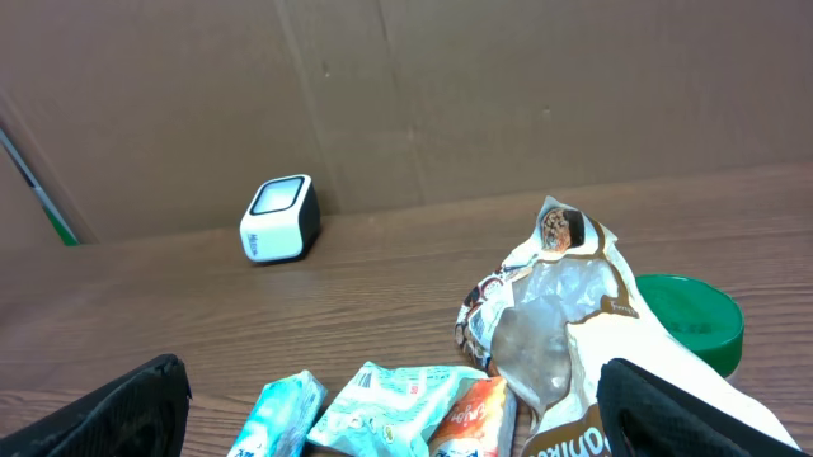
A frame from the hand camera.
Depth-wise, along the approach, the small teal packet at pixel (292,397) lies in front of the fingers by 147 mm.
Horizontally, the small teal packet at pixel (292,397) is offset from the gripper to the left.
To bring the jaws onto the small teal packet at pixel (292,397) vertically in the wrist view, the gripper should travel 165 mm down.
